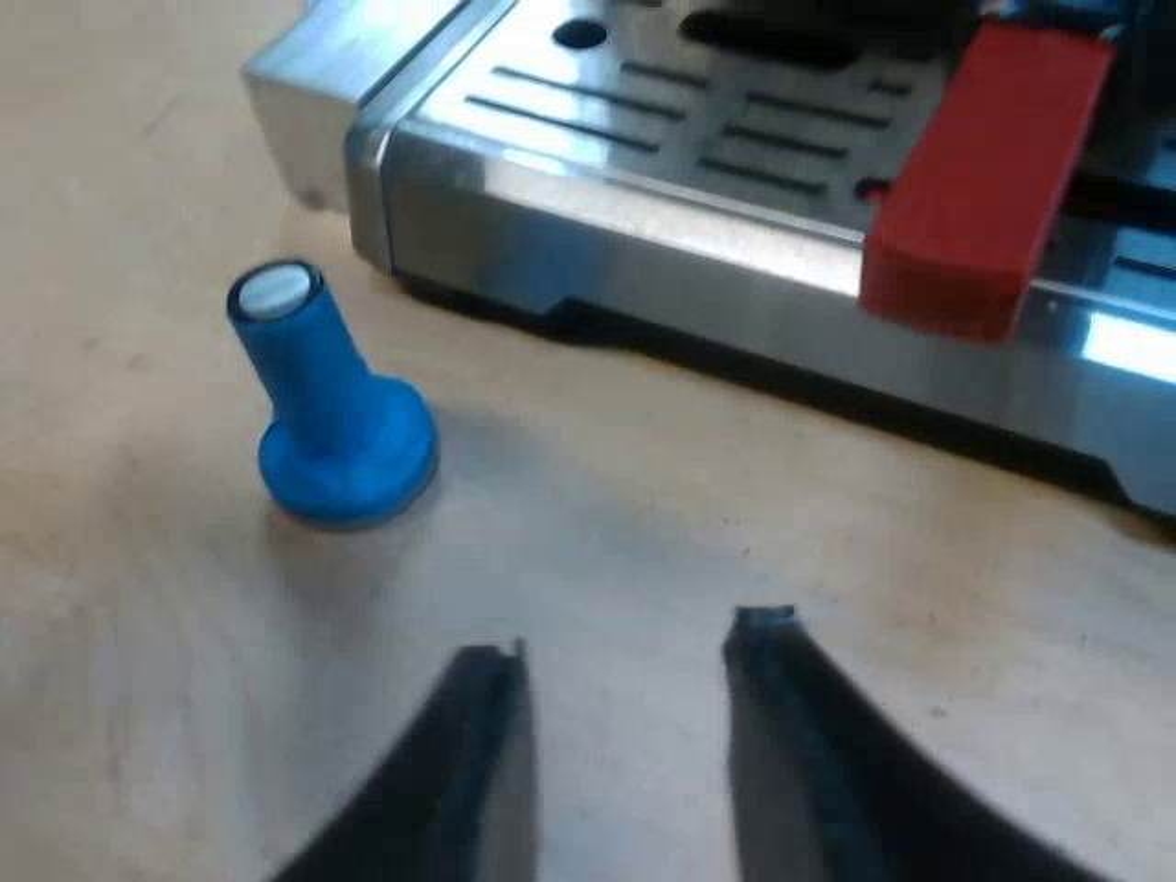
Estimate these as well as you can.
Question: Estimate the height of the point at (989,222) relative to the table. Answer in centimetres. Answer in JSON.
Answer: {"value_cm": 15.3}

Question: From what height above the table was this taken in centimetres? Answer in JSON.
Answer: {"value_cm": 25.3}

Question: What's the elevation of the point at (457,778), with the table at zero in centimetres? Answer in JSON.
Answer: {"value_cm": 17.7}

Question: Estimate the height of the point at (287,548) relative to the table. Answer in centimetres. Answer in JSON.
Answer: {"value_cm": 0.0}

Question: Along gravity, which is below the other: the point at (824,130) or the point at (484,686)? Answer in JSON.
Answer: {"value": "point at (824,130)"}

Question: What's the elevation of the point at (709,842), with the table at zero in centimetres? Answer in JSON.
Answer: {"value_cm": 0.0}

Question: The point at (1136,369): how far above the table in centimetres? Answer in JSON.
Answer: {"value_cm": 5.3}

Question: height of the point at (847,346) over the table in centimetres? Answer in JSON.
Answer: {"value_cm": 3.6}

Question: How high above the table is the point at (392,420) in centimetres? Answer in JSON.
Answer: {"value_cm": 2.0}

